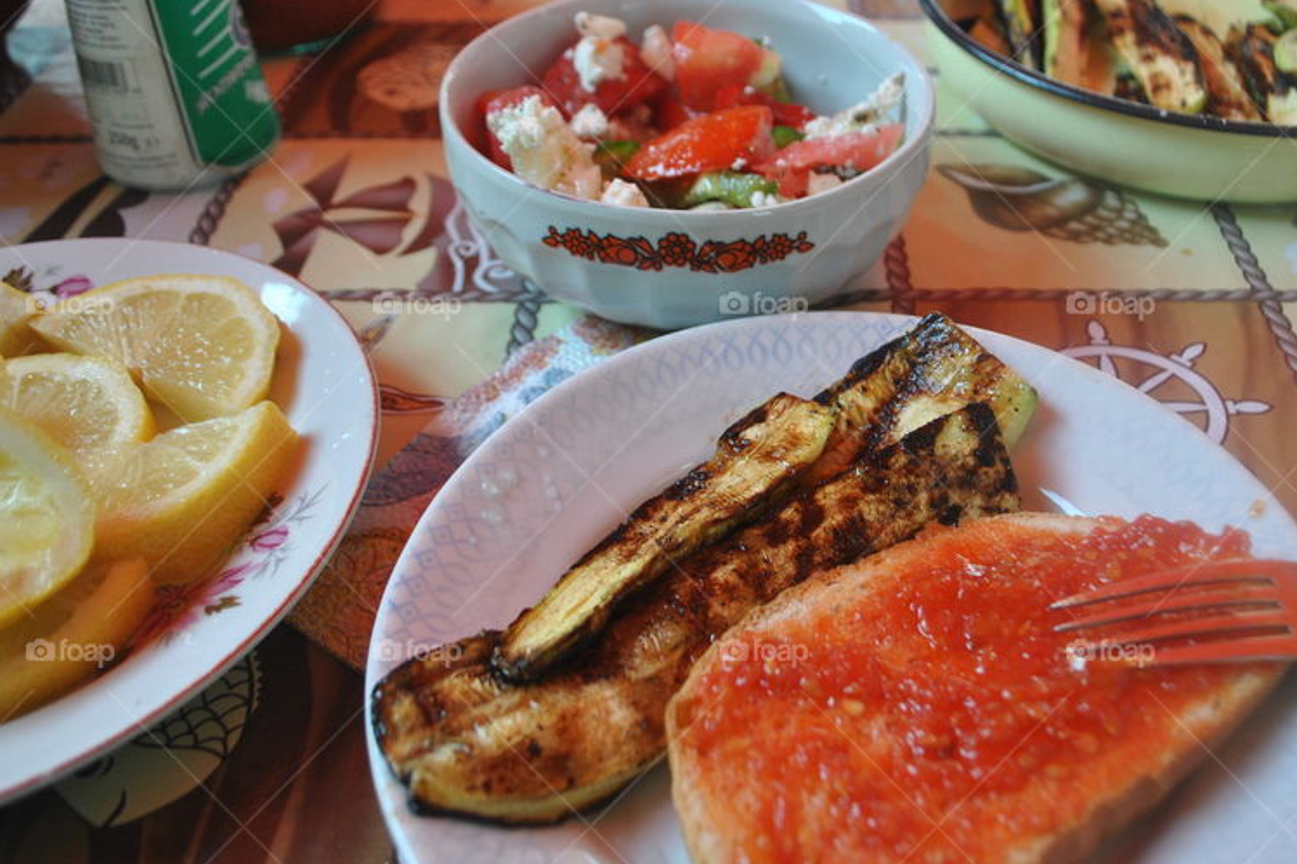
the grilled vegetable in dish at (680, 606) depth: 10.7 inches
more distant of the slice of bread at (938, 717) / the shopska salad bowl at (690, 238): the shopska salad bowl
the lemon slice at (175, 339) depth value: 13.0 inches
